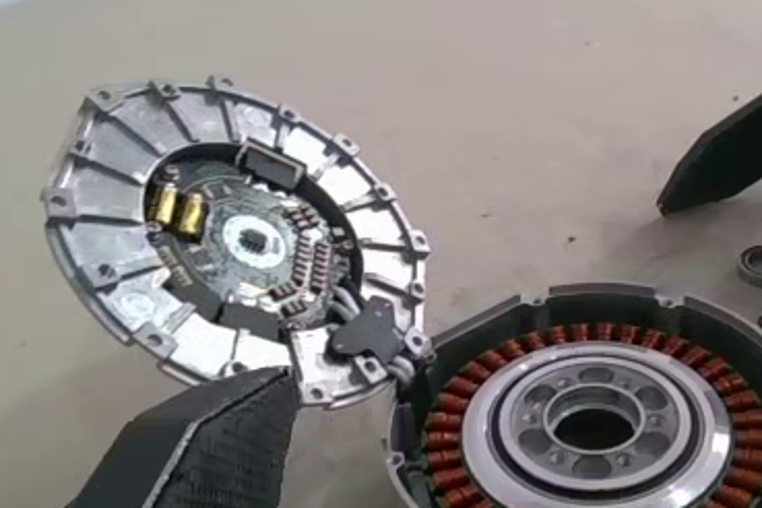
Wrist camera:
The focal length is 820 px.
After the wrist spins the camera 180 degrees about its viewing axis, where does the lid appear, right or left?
right
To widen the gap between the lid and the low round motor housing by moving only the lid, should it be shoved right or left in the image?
left
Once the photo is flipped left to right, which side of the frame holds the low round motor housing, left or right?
left
